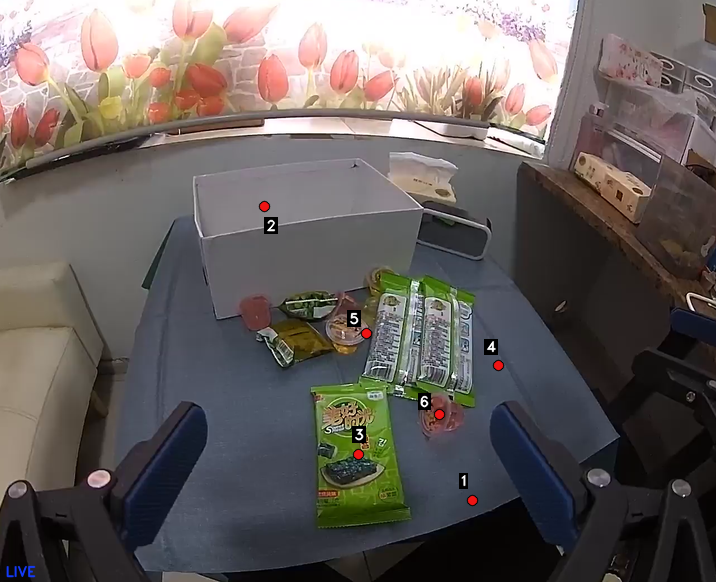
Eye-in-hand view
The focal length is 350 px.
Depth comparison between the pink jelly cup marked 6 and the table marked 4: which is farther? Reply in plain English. The table sits farther back.
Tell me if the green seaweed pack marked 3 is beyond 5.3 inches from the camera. Yes
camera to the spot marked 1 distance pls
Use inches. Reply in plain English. That's 10.6 inches.
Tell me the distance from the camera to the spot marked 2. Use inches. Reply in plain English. 22.0 inches.
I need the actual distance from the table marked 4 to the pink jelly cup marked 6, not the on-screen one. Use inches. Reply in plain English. The distance is about 5.2 inches.
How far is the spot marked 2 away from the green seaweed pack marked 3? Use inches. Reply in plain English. I'd say 16.9 inches.
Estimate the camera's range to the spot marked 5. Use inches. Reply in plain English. Close to 15.1 inches.
